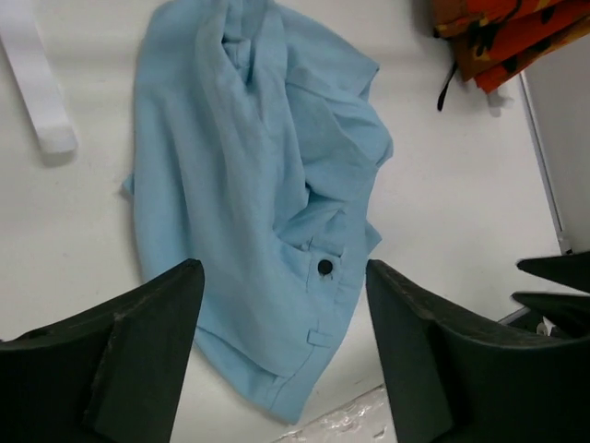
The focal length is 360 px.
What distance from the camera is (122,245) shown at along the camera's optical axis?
14.02 inches

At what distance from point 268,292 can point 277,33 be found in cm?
25.6

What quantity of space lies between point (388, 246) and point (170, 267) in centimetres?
29.2

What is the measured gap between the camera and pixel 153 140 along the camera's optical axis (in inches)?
14.02

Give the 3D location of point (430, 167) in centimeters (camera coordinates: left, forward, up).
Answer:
(-20.5, 55.2, 9.1)

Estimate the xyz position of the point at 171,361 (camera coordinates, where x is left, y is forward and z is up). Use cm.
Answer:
(4.0, 11.3, -4.2)

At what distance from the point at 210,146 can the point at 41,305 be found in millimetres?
211

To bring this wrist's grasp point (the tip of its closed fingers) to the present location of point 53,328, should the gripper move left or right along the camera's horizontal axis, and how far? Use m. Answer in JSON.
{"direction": "left", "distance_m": 0.049}

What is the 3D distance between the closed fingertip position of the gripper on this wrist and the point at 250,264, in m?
0.184

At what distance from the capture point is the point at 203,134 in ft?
1.094

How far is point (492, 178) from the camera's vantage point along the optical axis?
0.614 metres

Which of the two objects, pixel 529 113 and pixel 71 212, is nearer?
pixel 71 212

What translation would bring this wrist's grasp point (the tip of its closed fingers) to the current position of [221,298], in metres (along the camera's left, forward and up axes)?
(0.068, 0.200, -0.053)

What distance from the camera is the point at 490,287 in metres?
0.582

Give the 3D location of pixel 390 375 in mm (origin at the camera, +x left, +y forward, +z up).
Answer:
(-29, 113, -47)

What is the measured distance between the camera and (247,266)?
1.083 ft

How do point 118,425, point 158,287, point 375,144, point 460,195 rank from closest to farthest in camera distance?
point 118,425
point 158,287
point 375,144
point 460,195

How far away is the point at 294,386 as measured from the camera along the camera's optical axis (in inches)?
15.18

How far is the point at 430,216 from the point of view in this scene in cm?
54.1

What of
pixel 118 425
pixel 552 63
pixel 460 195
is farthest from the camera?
pixel 552 63

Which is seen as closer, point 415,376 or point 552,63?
point 415,376

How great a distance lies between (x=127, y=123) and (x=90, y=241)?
12.6 cm

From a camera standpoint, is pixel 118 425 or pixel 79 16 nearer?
pixel 118 425

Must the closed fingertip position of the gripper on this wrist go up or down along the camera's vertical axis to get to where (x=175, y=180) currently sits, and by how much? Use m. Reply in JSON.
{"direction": "up", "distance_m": 0.062}

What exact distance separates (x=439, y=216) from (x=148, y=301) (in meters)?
0.521

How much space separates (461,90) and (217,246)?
0.505 metres

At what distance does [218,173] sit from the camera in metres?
0.324
